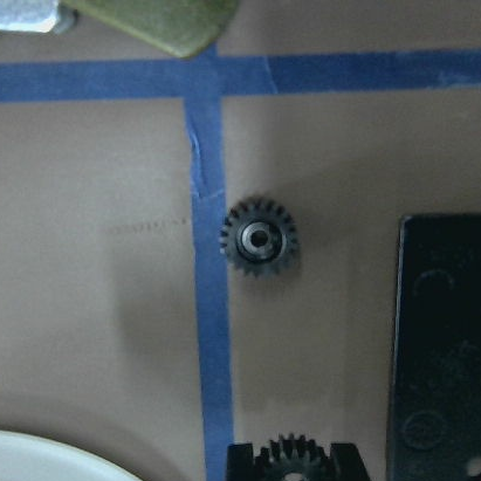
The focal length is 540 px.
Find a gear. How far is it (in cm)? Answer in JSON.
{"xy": [258, 234], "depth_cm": 15.3}
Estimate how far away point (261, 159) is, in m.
0.153
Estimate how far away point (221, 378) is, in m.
0.173
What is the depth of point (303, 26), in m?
0.143
